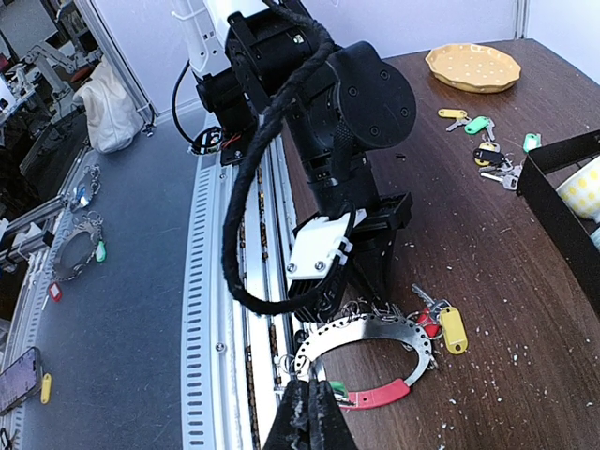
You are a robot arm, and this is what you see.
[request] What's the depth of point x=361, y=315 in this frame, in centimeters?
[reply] I'd say 31.1 cm.
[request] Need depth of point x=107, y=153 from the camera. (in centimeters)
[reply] 68.9 cm, roughly.
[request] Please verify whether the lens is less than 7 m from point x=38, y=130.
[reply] yes
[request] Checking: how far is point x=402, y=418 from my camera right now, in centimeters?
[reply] Depth: 24.1 cm.
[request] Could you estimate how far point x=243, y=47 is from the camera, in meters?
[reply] Somewhere near 0.217 m.
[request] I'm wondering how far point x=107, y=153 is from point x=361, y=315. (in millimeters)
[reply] That's roughly 724 mm.
